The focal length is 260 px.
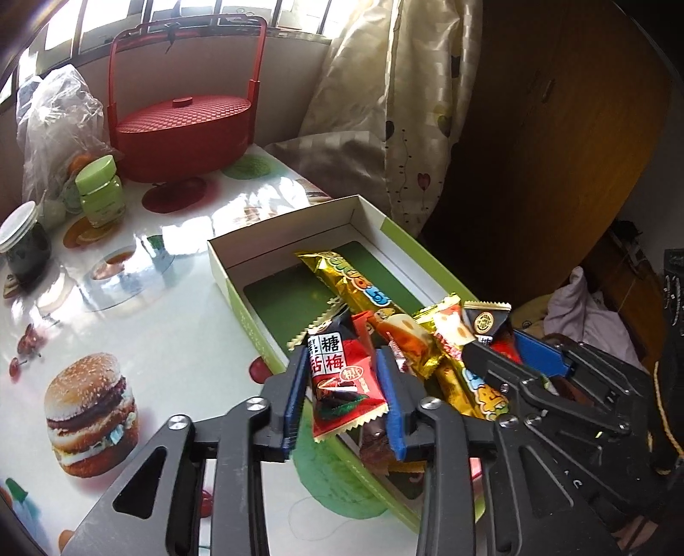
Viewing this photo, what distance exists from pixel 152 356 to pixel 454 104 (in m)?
0.654

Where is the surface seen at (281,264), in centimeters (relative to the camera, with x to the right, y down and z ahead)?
(-4.8, -1.9, 20.9)

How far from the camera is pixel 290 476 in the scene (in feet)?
0.385

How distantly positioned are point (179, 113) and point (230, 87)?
0.760 feet

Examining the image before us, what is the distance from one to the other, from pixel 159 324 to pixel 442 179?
61.5 cm

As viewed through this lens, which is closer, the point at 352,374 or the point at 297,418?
the point at 297,418

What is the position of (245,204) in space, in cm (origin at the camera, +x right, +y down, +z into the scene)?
(-10.1, -8.8, 25.7)

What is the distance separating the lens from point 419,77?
410 mm

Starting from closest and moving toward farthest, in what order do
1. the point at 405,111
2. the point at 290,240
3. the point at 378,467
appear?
the point at 378,467 < the point at 290,240 < the point at 405,111

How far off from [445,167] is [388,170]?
0.149 m

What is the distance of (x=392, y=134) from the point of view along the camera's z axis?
473 millimetres

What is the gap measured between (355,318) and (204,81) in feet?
1.717

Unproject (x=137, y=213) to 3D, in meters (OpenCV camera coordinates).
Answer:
(-0.220, -0.080, 0.214)

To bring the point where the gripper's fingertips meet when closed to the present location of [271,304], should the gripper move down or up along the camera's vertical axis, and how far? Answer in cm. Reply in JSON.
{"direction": "up", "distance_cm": 2.2}

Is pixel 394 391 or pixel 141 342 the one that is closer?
pixel 394 391

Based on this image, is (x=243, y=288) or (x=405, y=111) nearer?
(x=243, y=288)

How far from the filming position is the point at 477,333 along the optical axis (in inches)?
6.14

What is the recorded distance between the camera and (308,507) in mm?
107

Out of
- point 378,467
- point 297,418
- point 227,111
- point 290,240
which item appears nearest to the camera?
point 297,418

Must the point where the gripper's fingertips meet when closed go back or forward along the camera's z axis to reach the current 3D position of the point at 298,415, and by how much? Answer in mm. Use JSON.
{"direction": "back", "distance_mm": 50}

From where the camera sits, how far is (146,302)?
0.160 m

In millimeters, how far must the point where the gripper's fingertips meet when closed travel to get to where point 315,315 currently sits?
61

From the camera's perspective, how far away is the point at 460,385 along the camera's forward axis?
0.152m

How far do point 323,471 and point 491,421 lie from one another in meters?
0.101

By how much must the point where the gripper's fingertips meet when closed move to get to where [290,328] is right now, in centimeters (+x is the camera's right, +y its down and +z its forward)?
(-3.3, -0.6, 4.5)

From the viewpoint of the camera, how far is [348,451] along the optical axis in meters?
0.105

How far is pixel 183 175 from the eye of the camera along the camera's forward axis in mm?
266
